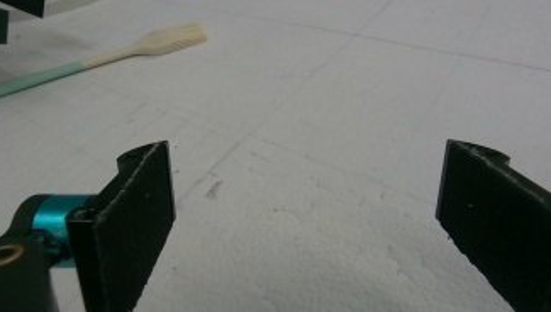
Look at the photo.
[request] For this image, determine the depth of the surface at (x=138, y=14). Give it in cm. Answer in JSON.
[reply] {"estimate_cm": 35}
[request] Range to the surface at (x=538, y=146), in cm? Answer in JSON.
[reply] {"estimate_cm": 16}
[request] In this photo, does the surface at (x=26, y=43) lie less than 50 cm from the point the shot was taken from? Answer in JSON.
[reply] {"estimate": true}
[request] Tell me the distance from the viewpoint to the surface at (x=363, y=163). Give it in cm. Answer in JSON.
[reply] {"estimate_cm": 17}
[request] Depth ordering question: the surface at (x=431, y=295) in front of the surface at (x=324, y=11) relative to the camera? Answer in JSON.
[reply] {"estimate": true}
